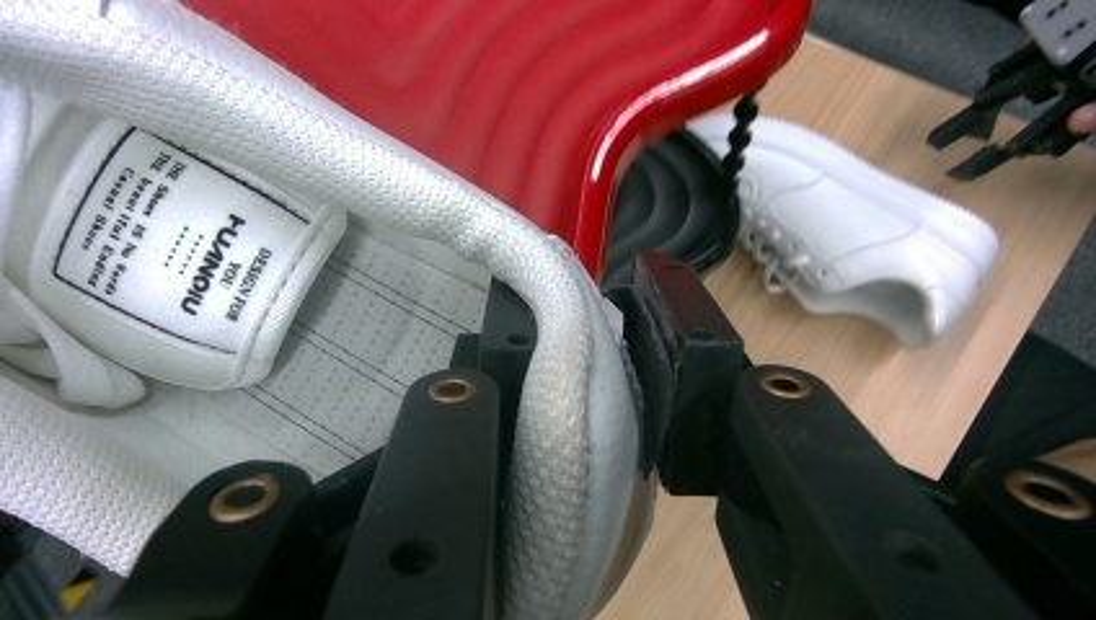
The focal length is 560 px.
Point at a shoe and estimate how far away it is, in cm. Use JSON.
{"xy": [877, 251], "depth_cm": 42.8}
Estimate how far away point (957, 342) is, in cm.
48.2
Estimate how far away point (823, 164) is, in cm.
44.9
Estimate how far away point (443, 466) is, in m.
0.063
